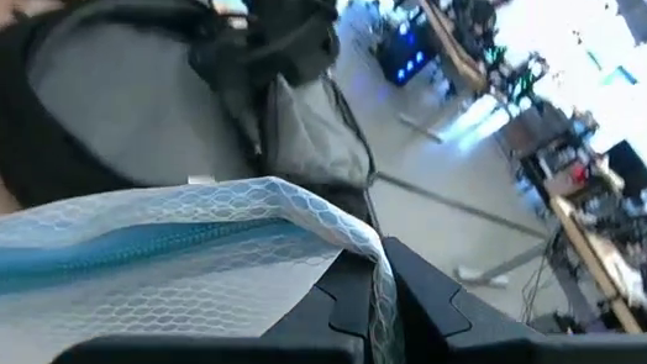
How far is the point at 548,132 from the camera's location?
4849 millimetres

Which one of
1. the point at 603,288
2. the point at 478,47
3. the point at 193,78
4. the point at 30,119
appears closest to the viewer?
the point at 30,119

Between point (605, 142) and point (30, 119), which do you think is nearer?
point (30, 119)

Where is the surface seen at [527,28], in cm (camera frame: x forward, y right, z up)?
(455.7, 239.4, 179.2)

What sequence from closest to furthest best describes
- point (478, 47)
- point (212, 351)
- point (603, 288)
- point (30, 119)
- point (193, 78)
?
point (212, 351), point (30, 119), point (193, 78), point (603, 288), point (478, 47)

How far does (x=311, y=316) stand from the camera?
64mm

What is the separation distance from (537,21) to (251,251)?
17.620ft

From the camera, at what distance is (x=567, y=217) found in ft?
7.39

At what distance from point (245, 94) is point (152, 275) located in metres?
0.39

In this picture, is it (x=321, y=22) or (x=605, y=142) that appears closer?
(x=321, y=22)

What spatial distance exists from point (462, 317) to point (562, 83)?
5.80 meters

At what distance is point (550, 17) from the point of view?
445.2cm

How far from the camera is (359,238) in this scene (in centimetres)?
9.4

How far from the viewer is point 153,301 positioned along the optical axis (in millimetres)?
131

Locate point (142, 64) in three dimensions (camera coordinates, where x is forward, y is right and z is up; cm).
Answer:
(50.6, -22.1, 14.4)

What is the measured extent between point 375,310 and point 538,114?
218.77 inches

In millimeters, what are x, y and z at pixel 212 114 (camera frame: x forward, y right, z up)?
(539, -145, 89)

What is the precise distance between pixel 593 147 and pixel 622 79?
861mm

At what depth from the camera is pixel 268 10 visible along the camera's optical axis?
0.41 m

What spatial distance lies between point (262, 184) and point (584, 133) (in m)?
5.67

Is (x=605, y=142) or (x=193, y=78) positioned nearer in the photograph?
(x=193, y=78)

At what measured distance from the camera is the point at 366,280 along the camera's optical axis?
77 mm

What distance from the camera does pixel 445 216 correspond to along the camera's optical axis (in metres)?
3.16
